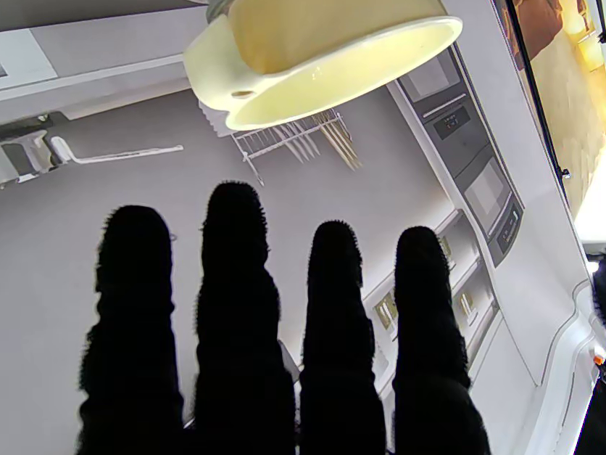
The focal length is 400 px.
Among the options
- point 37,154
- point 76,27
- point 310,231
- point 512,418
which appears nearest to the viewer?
point 37,154

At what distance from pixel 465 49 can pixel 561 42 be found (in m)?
1.627

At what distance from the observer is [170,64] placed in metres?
0.495

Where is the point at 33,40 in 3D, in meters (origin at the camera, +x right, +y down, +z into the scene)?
(-0.289, -0.201, 0.419)

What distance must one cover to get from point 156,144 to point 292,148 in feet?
0.633

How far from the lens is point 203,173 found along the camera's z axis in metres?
0.484

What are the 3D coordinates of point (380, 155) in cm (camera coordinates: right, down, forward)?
(14.1, -13.1, 71.4)

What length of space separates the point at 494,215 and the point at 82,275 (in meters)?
0.888

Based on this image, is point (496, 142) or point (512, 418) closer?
point (512, 418)

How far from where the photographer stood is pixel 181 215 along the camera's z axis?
0.459m

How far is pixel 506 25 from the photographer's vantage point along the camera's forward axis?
113.3 cm

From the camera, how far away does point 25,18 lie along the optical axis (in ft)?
1.291

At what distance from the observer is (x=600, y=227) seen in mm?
3254

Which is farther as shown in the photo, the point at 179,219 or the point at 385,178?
the point at 385,178

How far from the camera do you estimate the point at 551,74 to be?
2094mm

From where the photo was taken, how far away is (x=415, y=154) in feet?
2.604

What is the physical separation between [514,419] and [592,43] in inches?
109.06

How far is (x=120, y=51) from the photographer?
1.528 ft

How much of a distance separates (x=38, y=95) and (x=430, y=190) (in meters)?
0.661

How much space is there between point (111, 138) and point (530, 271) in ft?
3.313

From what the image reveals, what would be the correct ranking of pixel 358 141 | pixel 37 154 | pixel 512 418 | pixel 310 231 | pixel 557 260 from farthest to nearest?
pixel 557 260 > pixel 512 418 > pixel 358 141 > pixel 310 231 > pixel 37 154

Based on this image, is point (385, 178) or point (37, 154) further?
point (385, 178)

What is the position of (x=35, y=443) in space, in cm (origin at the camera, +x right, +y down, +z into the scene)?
(-23.4, 18.9, 35.2)
